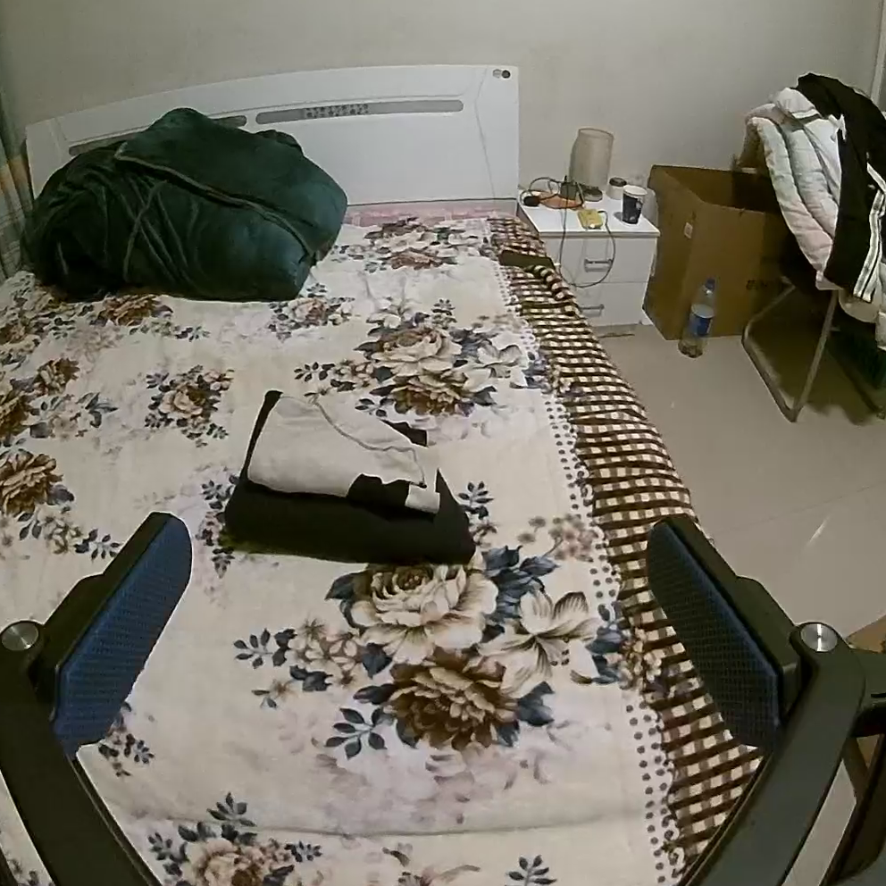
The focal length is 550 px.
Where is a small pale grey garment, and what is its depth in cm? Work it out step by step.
Pixel: (313, 445)
Opposite edges: (258, 435), (432, 460)
Size in pixels = √((432 - 258)² + (460 - 435)²) = 176 px
Actual size ≈ 27.1 cm
Distance from the camera = focal length · actual size / size in pixels = 550 · 27.1 / 176 = 84.7 cm
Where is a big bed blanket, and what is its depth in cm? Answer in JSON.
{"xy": [497, 735], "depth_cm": 56.8}
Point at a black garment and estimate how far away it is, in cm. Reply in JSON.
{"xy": [874, 230], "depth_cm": 127.4}
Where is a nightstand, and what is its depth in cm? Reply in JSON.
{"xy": [606, 267], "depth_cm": 190.5}
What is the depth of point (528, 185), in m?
2.081
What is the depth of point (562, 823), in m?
0.475
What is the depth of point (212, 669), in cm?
63.2
